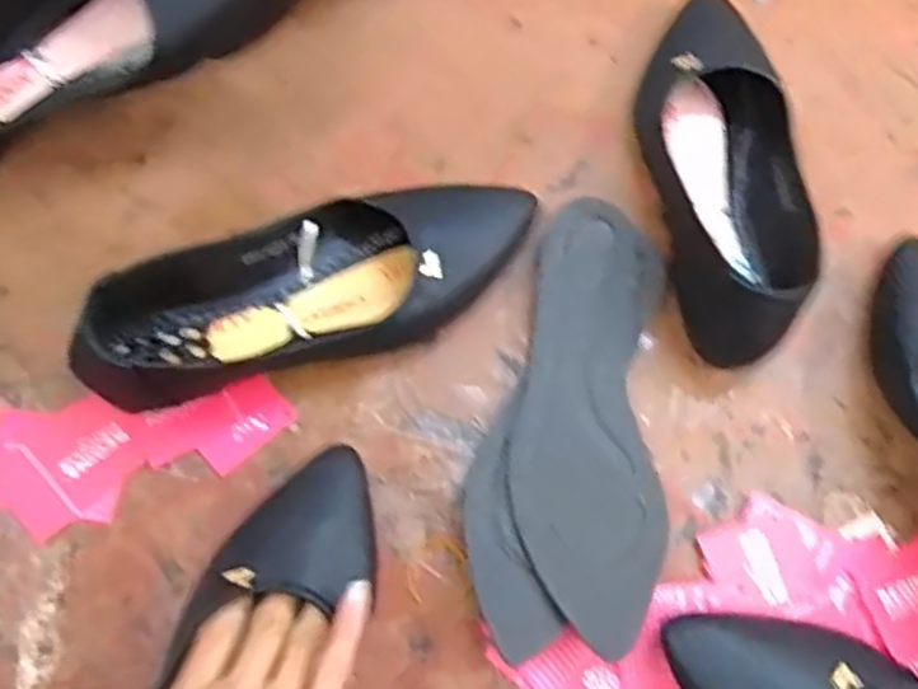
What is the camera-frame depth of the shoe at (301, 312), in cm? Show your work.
Opposite edges: (67, 351), (527, 231)
True span across the view ≈ 26.6 cm
Span in the image = sqrt((527 - 67)^2 + (351 - 231)^2) = 475 px
Focal length ≈ 880 px
Distance from the camera = focal length * true span / span in the image = 880 * 26.6 / 475 = 49.3 cm
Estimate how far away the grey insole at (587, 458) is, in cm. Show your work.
Opposite edges: (599, 199), (605, 660)
True span across the view ≈ 25.6 cm
Span in the image = sqrt((605 - 599)^2 + (660 - 199)^2) = 461 px
Distance from the camera = focal length * true span / span in the image = 880 * 25.6 / 461 = 48.9 cm
